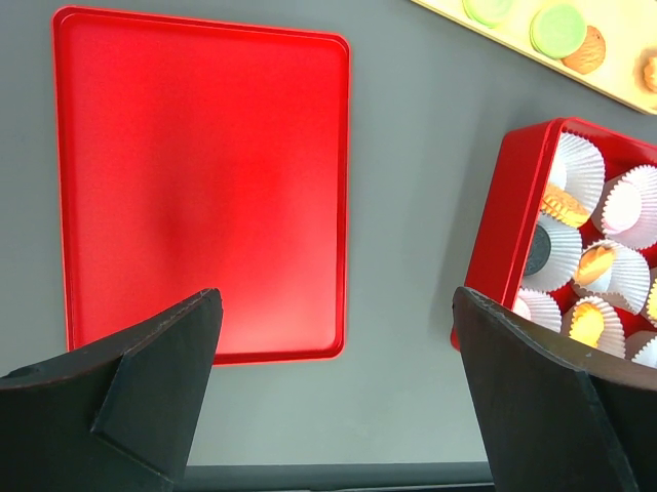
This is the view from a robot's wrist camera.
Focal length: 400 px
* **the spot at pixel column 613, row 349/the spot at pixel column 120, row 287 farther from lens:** The spot at pixel column 613, row 349.
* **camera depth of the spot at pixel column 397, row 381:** 34.4 centimetres.
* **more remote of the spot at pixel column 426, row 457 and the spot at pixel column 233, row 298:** The spot at pixel column 426, row 457.
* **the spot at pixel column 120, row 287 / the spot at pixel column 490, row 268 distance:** 28.1 centimetres.
